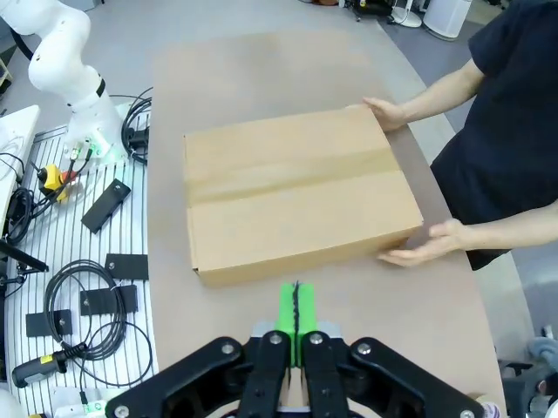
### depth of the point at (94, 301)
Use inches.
About 23.7 in

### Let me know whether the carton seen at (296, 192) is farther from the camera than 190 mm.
Yes

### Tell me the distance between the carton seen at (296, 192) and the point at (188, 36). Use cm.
About 238.3 cm

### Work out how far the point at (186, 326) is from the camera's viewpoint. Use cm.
About 47.5 cm

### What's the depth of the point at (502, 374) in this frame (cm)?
About 111.4 cm

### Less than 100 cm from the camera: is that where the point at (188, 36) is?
No

